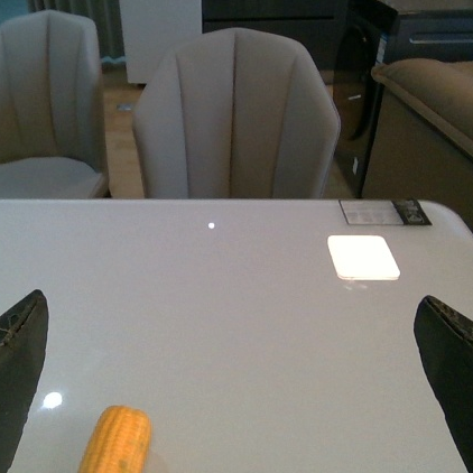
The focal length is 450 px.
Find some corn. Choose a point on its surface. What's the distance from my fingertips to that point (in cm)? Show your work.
Where the fingertips would meet: at (229, 309), depth ≈ 10.0 cm
Corn: at (118, 445), depth ≈ 36.2 cm
Ahead = object depth - fingertip depth = 36.2 - 10.0 = 26.2 cm
Right of the fingertips ≈ -7.0 cm
Down from the fingertips ≈ 17.0 cm
Distance = √(ahead² + right² + down²) = √(26.2² + (-7.0)² + 17.0²) = 32.0 cm
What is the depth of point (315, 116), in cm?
94.6
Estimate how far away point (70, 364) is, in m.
0.512
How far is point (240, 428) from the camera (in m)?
0.442
